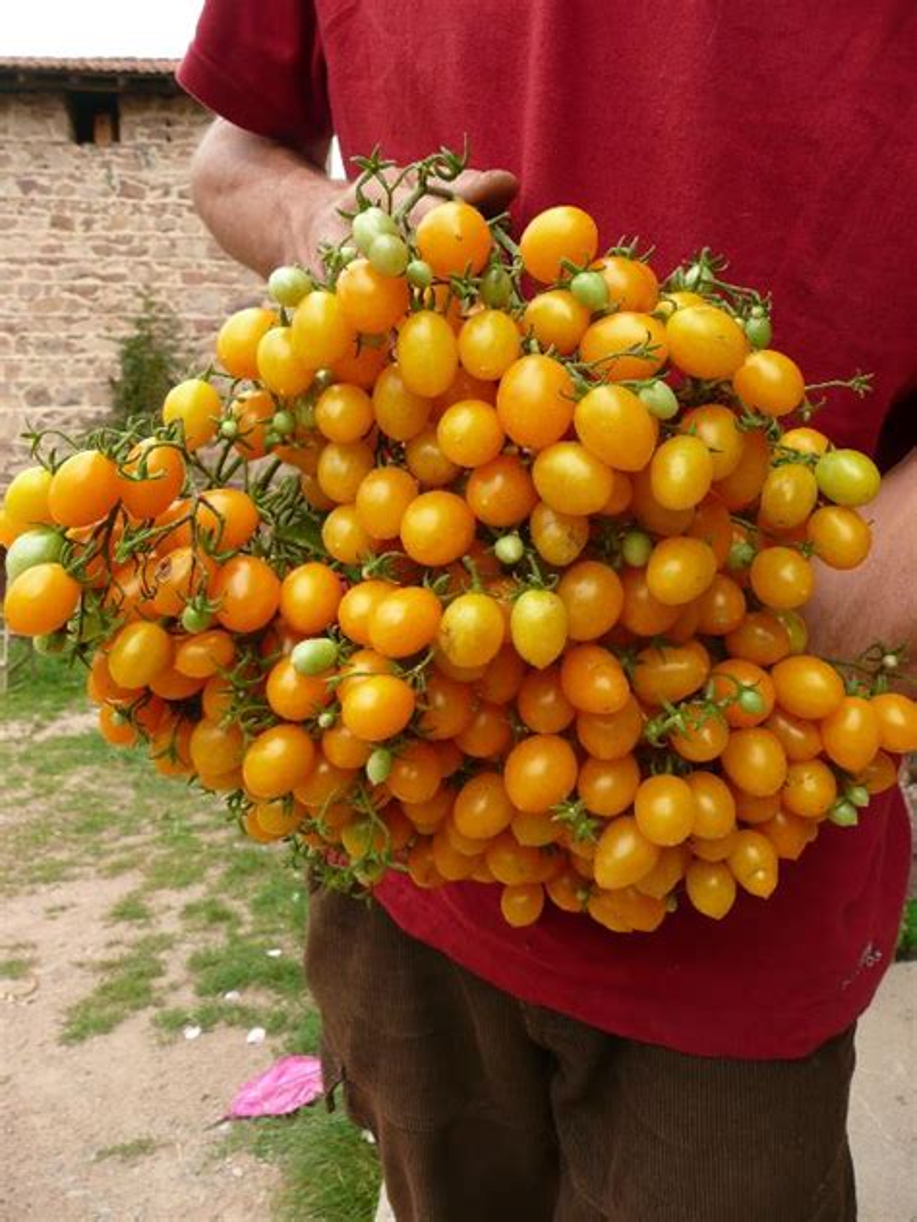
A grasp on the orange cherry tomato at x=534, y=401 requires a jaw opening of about 1.0 inches.
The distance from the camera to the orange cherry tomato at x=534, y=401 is 23.8 inches.
